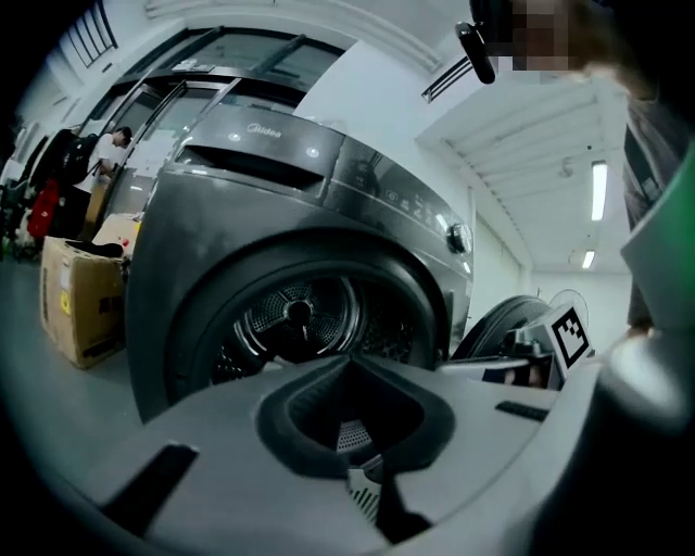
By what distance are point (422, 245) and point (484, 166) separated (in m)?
2.68

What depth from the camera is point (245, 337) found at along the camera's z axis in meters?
0.55

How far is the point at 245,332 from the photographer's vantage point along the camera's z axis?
0.55 metres

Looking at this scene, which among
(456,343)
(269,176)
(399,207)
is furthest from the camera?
(456,343)

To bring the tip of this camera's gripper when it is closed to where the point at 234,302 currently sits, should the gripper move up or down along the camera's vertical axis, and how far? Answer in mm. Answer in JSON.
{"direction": "up", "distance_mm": 25}

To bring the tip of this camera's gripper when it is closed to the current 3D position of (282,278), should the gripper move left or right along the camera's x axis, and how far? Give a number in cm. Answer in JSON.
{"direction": "left", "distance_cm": 8.4}

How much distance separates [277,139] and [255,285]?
17.9 centimetres

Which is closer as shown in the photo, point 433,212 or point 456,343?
point 433,212

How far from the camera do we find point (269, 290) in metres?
0.18

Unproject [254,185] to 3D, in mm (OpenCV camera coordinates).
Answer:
(-102, -99, 149)

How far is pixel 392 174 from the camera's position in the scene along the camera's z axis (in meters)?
0.22

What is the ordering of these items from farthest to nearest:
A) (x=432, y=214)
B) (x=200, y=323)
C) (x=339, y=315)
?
(x=339, y=315) → (x=432, y=214) → (x=200, y=323)

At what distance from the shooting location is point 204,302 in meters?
0.14

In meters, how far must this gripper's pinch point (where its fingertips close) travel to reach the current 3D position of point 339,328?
0.63

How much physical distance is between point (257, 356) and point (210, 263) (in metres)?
0.58

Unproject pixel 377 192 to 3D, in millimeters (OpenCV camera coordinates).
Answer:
(38, -115, 207)

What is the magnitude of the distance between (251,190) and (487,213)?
339.4 centimetres

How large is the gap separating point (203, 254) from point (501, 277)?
4.08 meters

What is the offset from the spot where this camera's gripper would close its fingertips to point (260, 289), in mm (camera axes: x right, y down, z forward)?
(-108, -39, 60)

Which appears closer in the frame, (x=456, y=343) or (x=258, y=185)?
(x=258, y=185)

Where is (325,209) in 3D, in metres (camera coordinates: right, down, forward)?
(-0.028, -0.078, 0.179)

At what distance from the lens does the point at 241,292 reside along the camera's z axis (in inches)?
6.28

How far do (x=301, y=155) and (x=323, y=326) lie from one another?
0.63 meters

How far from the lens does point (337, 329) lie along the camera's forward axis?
71.2 centimetres

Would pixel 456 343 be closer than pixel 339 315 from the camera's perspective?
Yes

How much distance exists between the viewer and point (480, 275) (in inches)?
85.53

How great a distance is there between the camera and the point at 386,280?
237 millimetres
